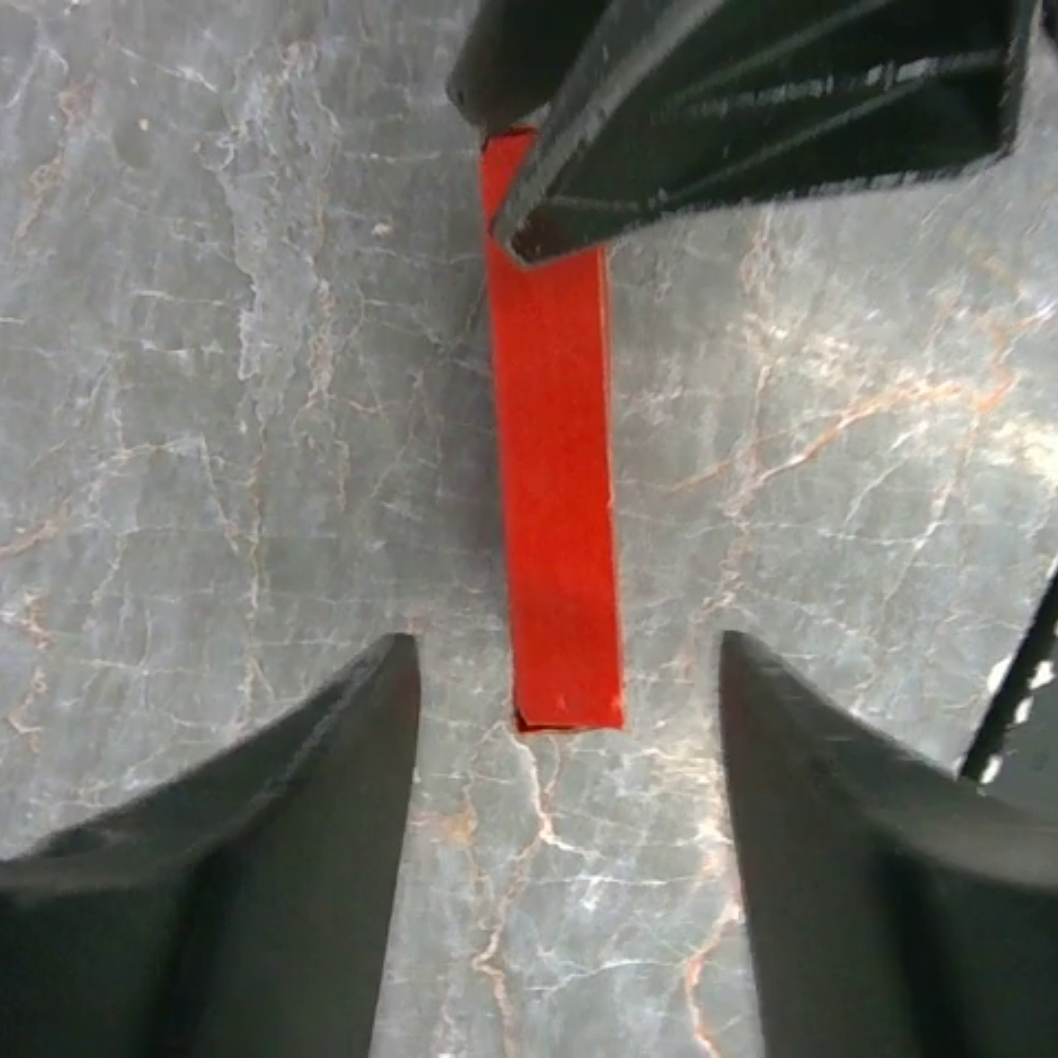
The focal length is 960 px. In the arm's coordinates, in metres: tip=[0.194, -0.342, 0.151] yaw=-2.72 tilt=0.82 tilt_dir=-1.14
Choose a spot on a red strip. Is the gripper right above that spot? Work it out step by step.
Red strip: pixel (545, 298)
Where the gripper would land: (570, 603)
Offset right in the image: about -0.004 m
Offset up in the image: about 0.063 m
Image right, in the arm's axes = (cos(yaw), sin(yaw)) = (cos(-2.72), sin(-2.72)) = (-0.912, -0.409)
Image up, in the arm's axes = (-sin(yaw), cos(yaw)) = (0.409, -0.912)
Move = offset right * image right + offset up * image up = -0.004 * (-0.912, -0.409) + 0.063 * (0.409, -0.912) = (0.029, -0.056) m
Goal = tip + move = (0.194, -0.342) + (0.029, -0.056) = (0.223, -0.398) m
Distance to move = sqrt(0.029^2 + (-0.056)^2) = 0.063 m
Lined up (within 0.02 m)? 0.063 >= 0.02, so no
